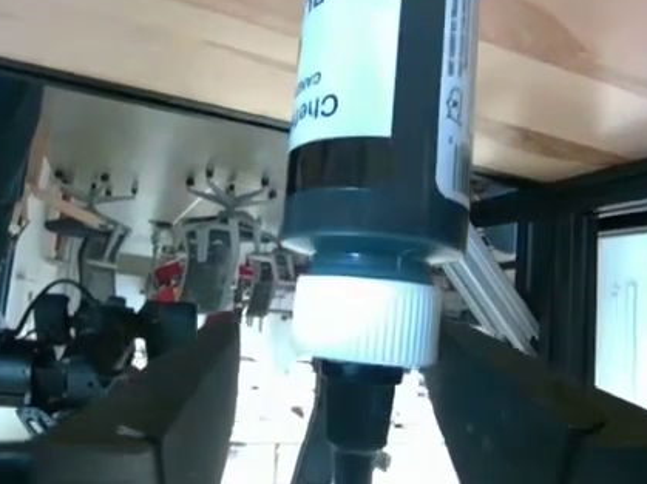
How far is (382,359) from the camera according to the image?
78 mm

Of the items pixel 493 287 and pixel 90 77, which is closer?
pixel 90 77

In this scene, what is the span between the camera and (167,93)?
0.210 m

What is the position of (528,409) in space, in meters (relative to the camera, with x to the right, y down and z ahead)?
(0.027, 0.022, 0.068)

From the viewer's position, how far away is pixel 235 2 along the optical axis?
14.4 centimetres

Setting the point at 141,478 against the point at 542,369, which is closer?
the point at 141,478

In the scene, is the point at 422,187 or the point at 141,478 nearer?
the point at 141,478

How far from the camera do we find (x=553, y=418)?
6.3 centimetres

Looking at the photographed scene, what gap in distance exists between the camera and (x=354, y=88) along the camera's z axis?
0.268 feet

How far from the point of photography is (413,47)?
8.2cm

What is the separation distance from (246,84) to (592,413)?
6.68 inches

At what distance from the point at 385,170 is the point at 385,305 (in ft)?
0.069

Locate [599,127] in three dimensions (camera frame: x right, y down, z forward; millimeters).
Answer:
(111, -46, 209)

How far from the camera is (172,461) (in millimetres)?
62

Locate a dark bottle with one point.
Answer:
(366, 162)

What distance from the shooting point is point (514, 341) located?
0.909ft

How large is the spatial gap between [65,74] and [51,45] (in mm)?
25

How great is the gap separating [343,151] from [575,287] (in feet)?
0.782
